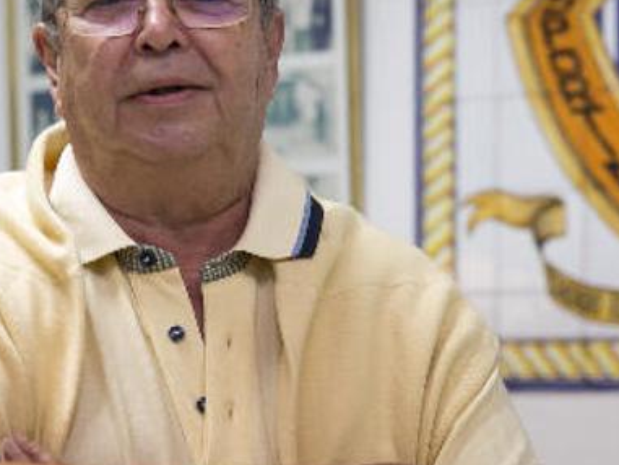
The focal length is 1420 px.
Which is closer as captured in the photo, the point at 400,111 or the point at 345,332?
the point at 345,332

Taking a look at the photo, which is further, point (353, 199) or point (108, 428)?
point (353, 199)

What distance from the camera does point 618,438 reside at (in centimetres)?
221

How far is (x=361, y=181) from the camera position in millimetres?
2340

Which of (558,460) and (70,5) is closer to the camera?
(70,5)

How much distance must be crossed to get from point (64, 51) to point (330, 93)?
2.95 ft

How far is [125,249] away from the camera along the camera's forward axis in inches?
58.8

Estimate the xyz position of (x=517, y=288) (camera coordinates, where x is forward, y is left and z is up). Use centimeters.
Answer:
(225, -32, -9)

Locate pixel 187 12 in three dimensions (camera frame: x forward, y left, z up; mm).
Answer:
(1472, 127, 230)

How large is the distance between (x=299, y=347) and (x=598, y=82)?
921mm

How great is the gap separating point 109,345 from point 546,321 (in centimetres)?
98

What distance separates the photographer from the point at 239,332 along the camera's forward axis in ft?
4.91

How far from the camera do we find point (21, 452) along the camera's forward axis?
51.9 inches

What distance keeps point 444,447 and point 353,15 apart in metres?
1.02

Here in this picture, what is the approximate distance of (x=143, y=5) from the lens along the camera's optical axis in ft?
4.79

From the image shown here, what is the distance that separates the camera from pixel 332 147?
235cm

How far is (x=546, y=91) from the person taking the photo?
7.38ft

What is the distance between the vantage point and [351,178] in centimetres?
233

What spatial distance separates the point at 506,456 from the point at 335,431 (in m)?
0.18

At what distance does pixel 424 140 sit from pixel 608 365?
0.45 m

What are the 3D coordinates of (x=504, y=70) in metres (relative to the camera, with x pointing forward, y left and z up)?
(2.27, -0.31, 0.26)
